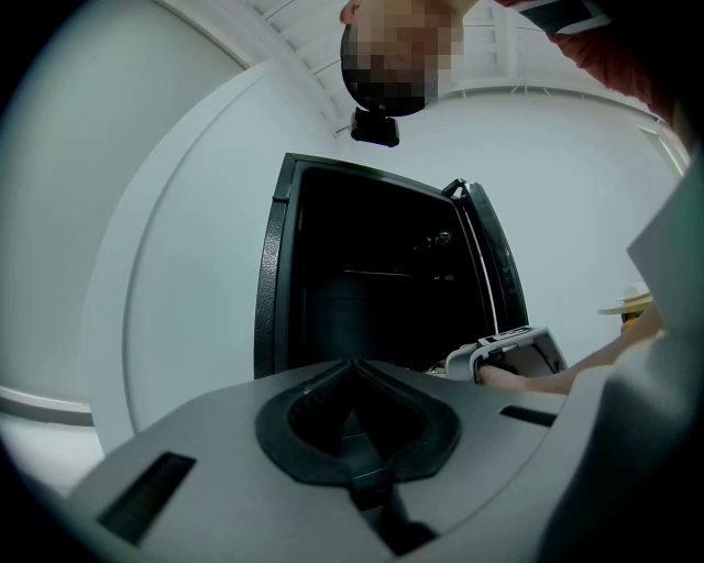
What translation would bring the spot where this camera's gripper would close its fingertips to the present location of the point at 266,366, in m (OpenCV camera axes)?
(-0.098, 0.037, 0.041)

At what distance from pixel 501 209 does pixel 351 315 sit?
107.0cm

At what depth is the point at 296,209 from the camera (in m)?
0.214

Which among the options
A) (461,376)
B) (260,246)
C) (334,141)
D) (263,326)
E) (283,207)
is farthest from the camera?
(334,141)

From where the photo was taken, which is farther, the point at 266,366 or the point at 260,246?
the point at 260,246

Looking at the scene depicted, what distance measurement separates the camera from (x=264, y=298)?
0.558 feet

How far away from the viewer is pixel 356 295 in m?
0.558

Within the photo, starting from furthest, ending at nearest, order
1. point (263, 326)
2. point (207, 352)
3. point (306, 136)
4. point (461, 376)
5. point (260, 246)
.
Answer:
point (306, 136)
point (260, 246)
point (207, 352)
point (263, 326)
point (461, 376)

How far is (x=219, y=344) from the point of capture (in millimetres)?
384

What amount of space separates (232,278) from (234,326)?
149 millimetres

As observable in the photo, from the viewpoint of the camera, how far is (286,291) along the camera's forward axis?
180 millimetres

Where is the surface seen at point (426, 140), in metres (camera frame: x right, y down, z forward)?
(0.607, -1.177, 1.073)

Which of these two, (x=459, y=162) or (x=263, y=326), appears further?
(x=459, y=162)

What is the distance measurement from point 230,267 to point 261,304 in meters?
0.415

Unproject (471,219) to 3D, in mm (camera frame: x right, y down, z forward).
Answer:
(263, -138, 313)

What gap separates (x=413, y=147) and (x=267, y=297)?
1581 millimetres

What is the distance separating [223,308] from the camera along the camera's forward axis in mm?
419

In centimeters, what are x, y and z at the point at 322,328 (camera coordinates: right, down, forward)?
(-9.3, 14.5, 49.2)

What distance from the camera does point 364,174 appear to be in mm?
282

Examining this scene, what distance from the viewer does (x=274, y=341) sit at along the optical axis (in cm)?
16.1

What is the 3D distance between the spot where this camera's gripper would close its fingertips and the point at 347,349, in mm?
415

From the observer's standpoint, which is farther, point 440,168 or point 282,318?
point 440,168

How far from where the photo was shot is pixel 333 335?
1.619 feet

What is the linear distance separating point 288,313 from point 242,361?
0.440 m

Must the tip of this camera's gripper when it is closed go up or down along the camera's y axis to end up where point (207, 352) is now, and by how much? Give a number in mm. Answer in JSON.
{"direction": "down", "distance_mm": 145}

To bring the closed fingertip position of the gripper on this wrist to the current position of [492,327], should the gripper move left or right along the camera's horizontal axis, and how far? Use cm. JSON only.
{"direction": "right", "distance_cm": 24.5}

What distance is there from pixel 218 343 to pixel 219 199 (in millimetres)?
450
